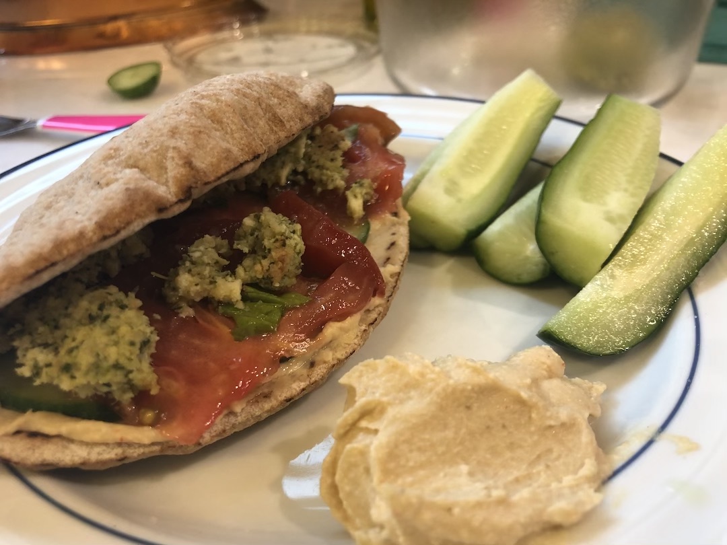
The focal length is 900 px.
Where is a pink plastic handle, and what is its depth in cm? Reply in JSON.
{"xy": [87, 123], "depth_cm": 46.6}
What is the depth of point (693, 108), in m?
0.480
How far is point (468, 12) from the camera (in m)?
0.475
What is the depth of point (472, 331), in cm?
34.7
